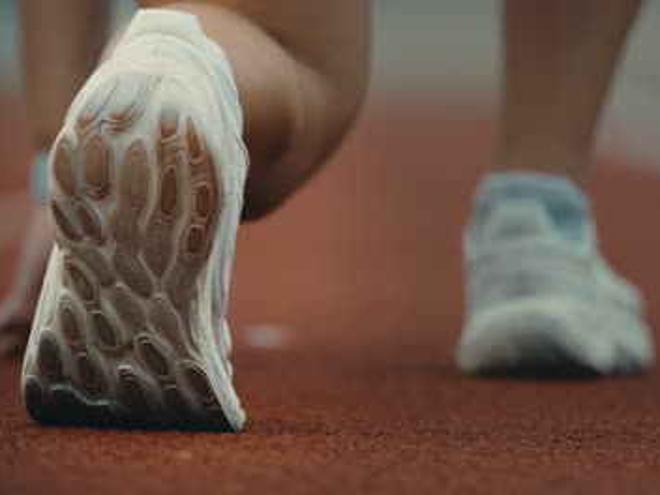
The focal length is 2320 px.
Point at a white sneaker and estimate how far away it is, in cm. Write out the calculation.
Location: (141, 239)
Opposite edges: (122, 422), (171, 14)
Size in pixels = √((171 - 122)² + (422 - 14)²) = 411 px
True size ≈ 22.0 cm
Depth = focal length · true size / size in pixels = 2320 · 22.0 / 411 = 124.2 cm
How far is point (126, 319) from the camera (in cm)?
124.0
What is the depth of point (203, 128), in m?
1.219
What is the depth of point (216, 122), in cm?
123.5
